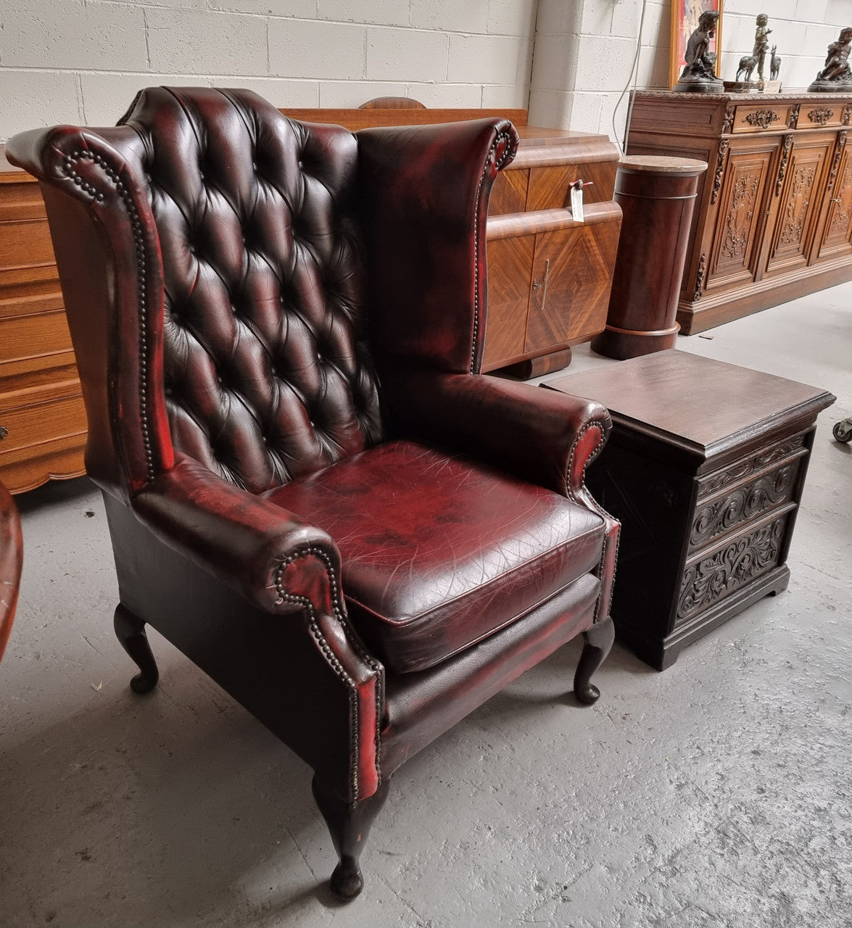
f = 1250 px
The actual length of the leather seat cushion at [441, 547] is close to fifty centimetres.
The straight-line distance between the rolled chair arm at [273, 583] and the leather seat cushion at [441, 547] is thirty-two centimetres.
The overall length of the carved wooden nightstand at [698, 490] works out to fifty-five centimetres.
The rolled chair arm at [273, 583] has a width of thirteen centimetres.
